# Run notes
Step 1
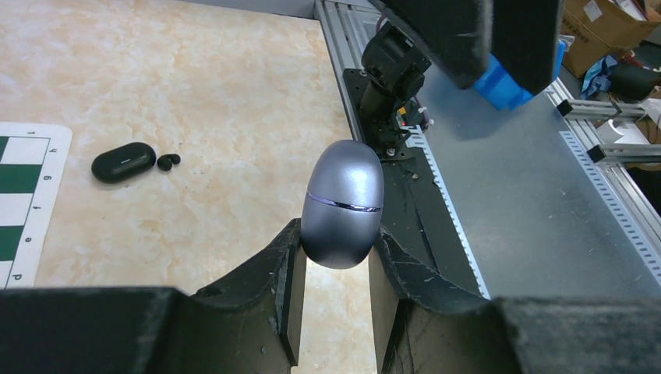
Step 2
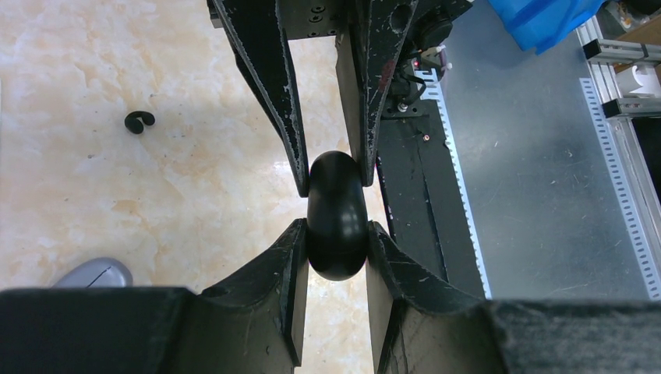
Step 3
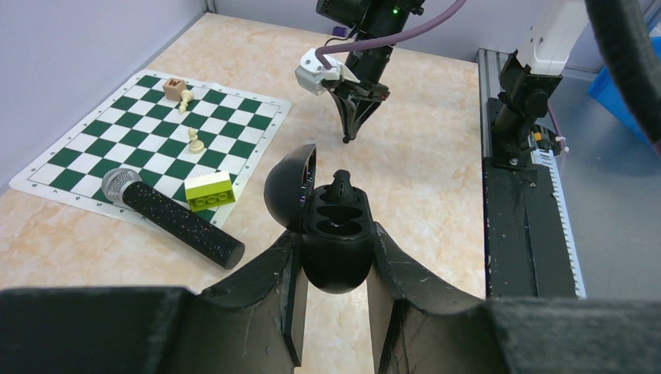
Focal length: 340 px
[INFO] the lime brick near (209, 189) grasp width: 0.065 metres.
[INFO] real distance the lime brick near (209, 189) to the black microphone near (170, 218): 0.065 metres.
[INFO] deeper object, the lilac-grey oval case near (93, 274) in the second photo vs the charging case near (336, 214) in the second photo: The lilac-grey oval case.
